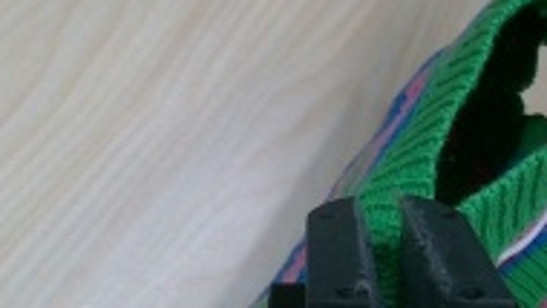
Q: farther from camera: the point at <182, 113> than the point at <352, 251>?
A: Yes
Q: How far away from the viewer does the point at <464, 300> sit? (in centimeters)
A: 7.2 cm
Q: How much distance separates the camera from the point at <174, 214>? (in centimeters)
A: 23.9 cm
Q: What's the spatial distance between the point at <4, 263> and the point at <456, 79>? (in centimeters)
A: 17.1 cm
